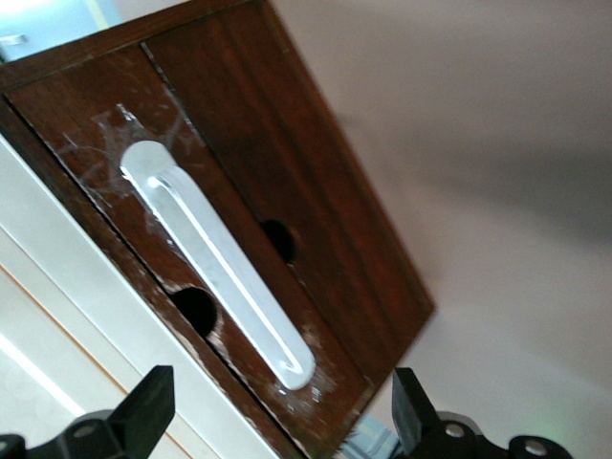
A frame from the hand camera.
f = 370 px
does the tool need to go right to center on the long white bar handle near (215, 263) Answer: No
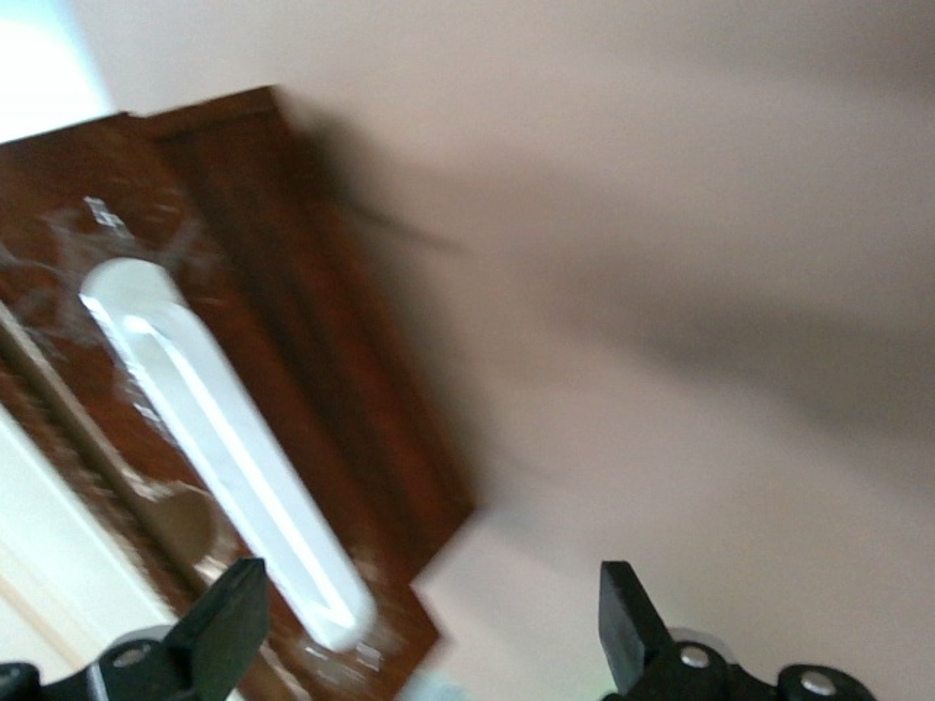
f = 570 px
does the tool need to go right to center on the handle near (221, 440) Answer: No
